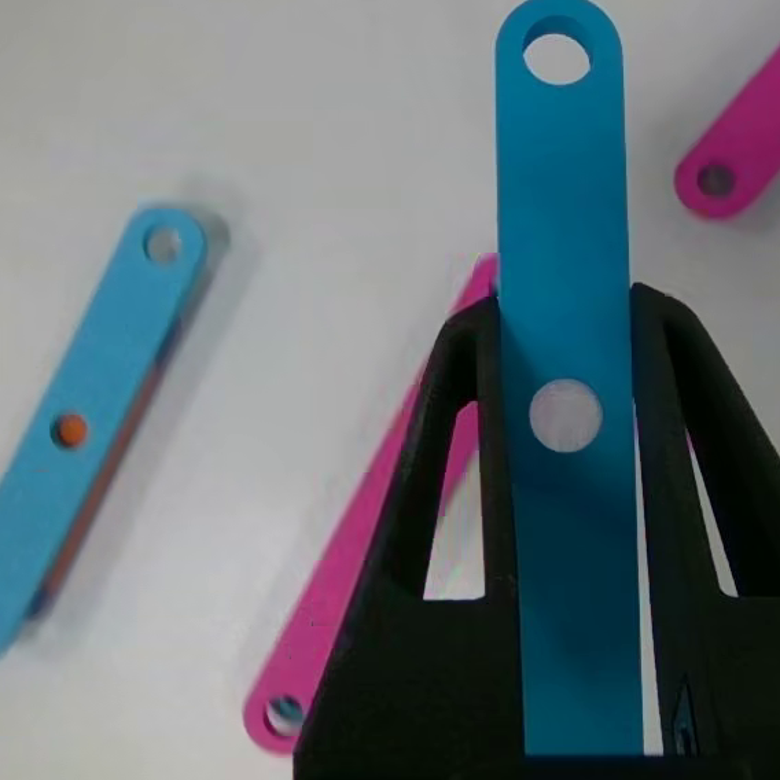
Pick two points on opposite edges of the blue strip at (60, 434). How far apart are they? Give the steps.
Actual size ≈ 2.0 cm
Opposite edges: (32, 420), (106, 458)
Size in pixels = √((106 − 32)² + (458 − 420)²) = 83 px
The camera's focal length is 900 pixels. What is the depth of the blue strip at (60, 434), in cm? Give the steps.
Distance = focal length × actual size / size in pixels = 900 × 2.0 / 83 = 21.7 cm
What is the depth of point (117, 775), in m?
0.21
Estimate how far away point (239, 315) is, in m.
0.23
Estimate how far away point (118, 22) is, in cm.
23.3
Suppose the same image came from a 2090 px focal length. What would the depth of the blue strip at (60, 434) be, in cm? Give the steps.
Distance = focal length × actual size / size in pixels = 2090 × 2.0 / 83 = 50.4 cm
